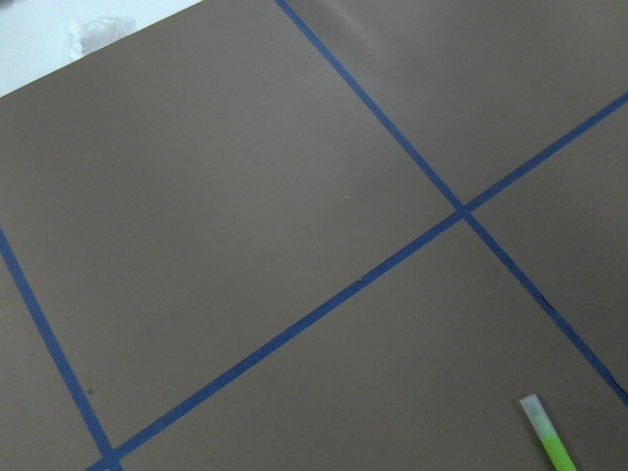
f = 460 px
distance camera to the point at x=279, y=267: 45.1cm
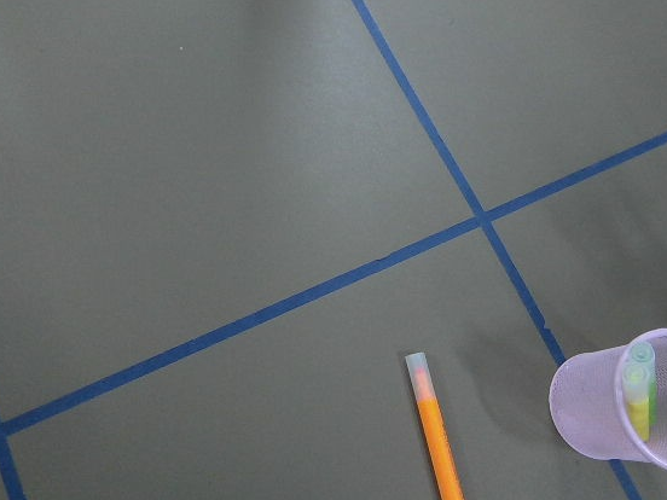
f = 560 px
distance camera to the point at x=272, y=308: 43.7cm
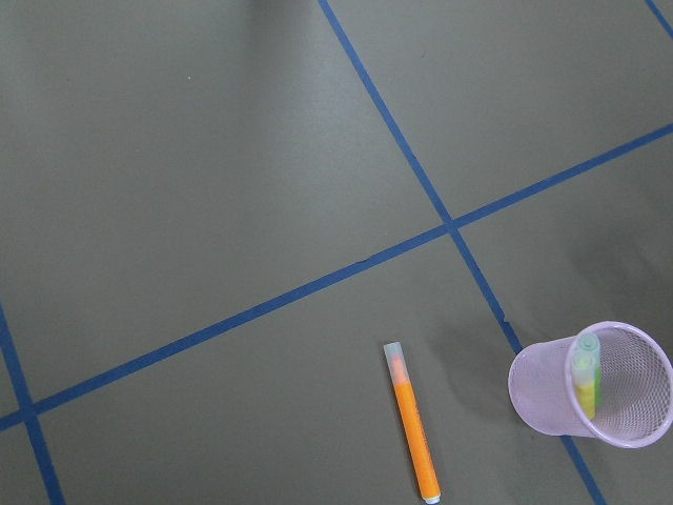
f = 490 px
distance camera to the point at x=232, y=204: 45.9cm
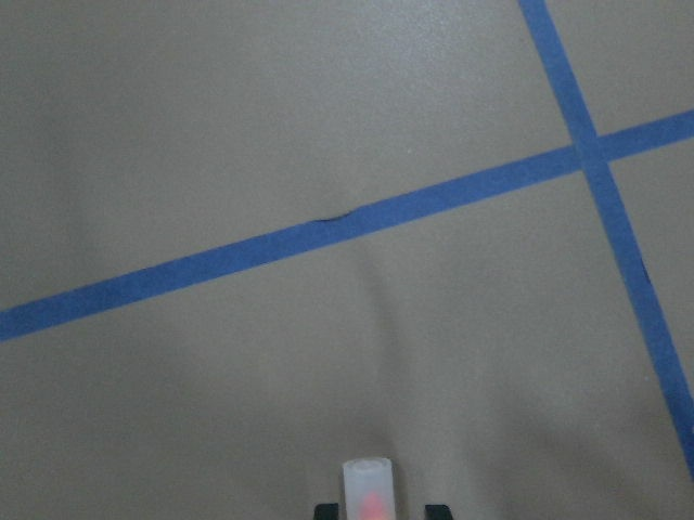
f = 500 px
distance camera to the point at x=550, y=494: 17.0cm
